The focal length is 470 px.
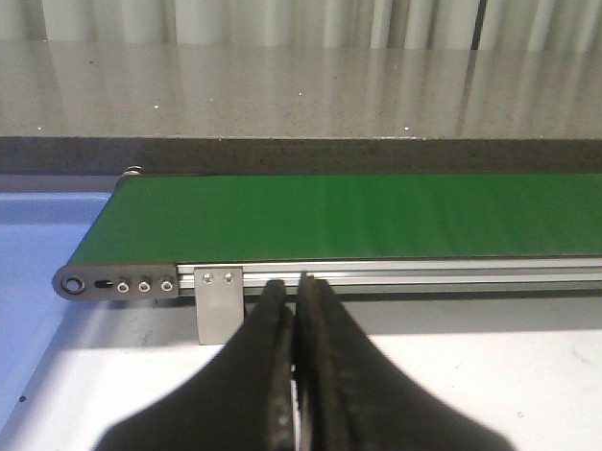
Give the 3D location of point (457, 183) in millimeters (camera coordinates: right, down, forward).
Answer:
(151, -40, 456)

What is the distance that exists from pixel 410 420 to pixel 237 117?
0.517 metres

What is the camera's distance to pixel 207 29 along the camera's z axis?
104.9 cm

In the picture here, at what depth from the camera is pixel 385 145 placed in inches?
19.72

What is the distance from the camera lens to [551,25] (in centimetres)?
110.7

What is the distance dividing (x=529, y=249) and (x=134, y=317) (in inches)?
12.13

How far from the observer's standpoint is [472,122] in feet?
1.813

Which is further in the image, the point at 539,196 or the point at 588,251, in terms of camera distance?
the point at 539,196

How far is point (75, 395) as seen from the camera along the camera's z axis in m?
0.312

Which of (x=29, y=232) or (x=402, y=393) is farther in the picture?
(x=29, y=232)

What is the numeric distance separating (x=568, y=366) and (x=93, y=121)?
1.661 ft

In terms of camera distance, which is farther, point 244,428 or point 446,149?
point 446,149

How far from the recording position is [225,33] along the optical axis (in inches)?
42.41

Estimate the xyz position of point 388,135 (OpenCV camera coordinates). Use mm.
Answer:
(94, -96, 502)

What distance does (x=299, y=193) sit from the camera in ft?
1.410

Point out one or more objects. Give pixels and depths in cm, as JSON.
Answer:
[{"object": "blue tray", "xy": [35, 255], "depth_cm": 45.0}]

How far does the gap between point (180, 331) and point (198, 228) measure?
80 millimetres

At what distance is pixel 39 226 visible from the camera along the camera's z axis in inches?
19.63
